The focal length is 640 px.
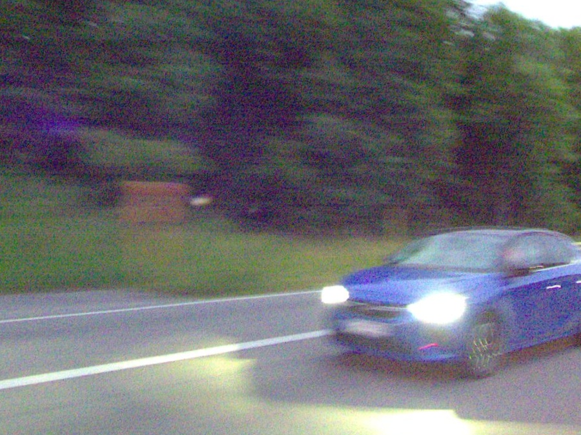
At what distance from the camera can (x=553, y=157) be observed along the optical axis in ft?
129

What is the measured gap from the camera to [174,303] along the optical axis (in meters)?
11.3

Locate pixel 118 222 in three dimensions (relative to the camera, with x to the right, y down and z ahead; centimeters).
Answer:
(-535, 14, 1962)

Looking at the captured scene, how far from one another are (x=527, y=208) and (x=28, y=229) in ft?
111

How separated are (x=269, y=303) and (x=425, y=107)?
2211 cm

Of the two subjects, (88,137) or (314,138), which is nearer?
(88,137)

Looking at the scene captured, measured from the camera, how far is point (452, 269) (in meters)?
6.90

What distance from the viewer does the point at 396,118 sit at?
31.7m

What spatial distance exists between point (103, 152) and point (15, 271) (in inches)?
293

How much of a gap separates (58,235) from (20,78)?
9.83 metres

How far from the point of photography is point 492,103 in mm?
37680

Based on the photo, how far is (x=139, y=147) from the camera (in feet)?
63.2

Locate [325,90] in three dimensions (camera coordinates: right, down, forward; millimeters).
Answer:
(1531, -5452, 28766)

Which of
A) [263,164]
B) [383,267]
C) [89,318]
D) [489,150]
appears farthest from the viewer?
[489,150]

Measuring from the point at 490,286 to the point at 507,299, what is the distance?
234 mm

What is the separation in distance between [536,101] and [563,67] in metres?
5.04

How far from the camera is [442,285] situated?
6.39m

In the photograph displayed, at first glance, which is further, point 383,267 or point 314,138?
point 314,138

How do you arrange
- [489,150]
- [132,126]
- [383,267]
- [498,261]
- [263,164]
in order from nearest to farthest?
[498,261] < [383,267] < [132,126] < [263,164] < [489,150]

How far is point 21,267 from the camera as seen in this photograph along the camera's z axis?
1303cm

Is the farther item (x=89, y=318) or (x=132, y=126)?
(x=132, y=126)

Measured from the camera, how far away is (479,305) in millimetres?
6194

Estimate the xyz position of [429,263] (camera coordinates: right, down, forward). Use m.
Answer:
(1.57, 0.50, 7.34)
